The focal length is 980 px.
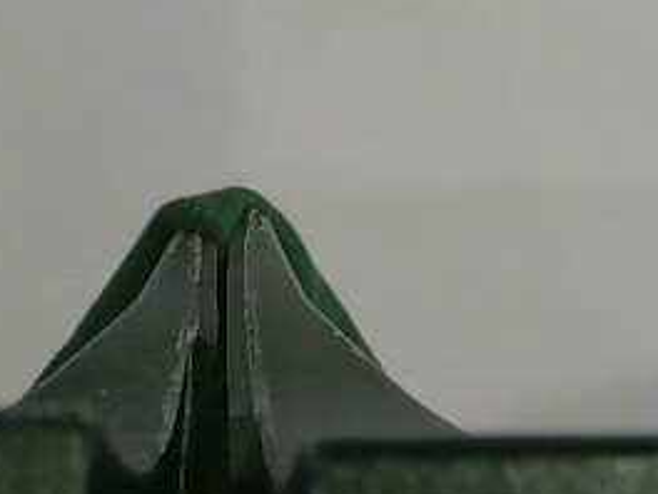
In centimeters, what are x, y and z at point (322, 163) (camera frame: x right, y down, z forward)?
(-0.6, -7.2, 83.9)

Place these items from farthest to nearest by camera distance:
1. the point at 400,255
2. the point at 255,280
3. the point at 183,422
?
the point at 400,255
the point at 255,280
the point at 183,422

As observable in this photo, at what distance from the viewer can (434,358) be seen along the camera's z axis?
953mm

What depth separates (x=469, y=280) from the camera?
2.981 ft

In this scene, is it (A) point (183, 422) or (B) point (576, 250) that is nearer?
(A) point (183, 422)

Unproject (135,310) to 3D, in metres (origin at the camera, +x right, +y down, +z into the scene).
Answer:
(-0.021, 0.007, 0.106)

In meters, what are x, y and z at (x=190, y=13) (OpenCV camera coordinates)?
(-0.111, -0.186, 0.762)

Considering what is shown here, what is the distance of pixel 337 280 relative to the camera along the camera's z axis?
90.2 centimetres

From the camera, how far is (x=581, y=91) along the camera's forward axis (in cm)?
81.6

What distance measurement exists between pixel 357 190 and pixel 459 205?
9.0 cm

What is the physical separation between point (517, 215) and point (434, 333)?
140 millimetres

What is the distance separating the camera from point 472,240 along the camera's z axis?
88.6 cm

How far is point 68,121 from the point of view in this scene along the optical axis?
805mm

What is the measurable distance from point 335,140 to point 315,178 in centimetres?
3.9

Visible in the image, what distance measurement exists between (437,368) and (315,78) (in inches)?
12.51

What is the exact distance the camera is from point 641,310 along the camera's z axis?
0.94 m

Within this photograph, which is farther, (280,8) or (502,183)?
(502,183)

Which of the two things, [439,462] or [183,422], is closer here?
[439,462]

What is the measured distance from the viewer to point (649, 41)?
796 millimetres

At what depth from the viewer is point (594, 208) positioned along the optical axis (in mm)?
875

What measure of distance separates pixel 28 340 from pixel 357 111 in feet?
1.26

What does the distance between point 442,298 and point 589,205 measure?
0.15 m

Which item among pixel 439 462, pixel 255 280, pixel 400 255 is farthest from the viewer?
pixel 400 255
